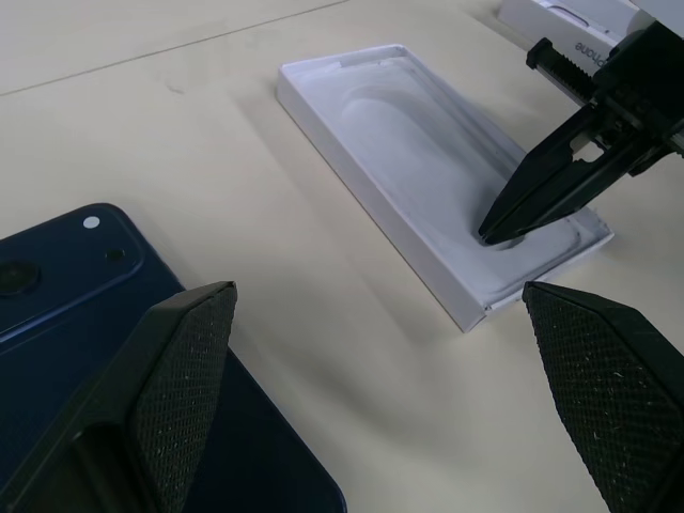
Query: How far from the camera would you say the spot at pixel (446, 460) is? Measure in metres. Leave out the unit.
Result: 0.149
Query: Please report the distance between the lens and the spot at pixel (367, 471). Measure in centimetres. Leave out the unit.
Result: 14.4
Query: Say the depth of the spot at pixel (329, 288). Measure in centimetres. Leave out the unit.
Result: 18.7
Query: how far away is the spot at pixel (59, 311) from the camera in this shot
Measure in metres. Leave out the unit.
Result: 0.152
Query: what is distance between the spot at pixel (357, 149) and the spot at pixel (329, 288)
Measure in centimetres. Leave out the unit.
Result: 9.0
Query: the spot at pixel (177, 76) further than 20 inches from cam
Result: No
